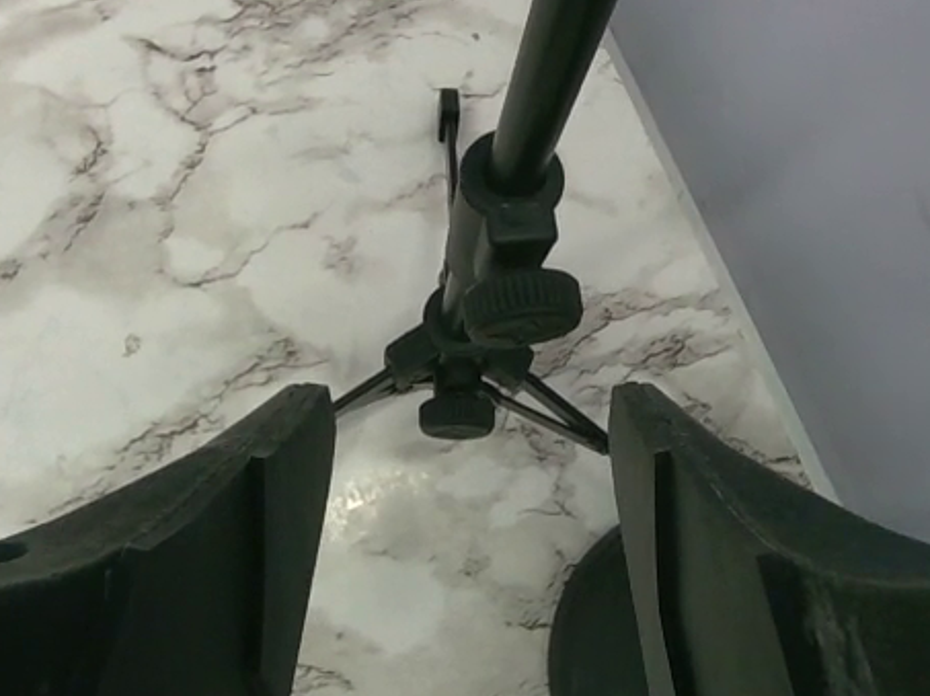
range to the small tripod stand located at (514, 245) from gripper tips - 0.03 m
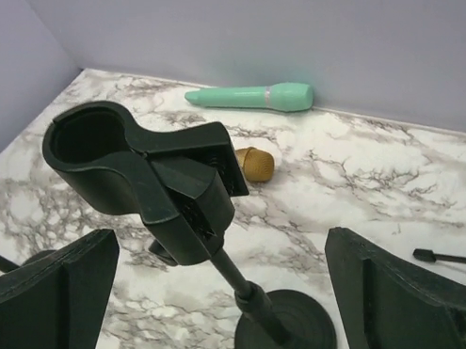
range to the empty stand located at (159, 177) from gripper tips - 0.03 m
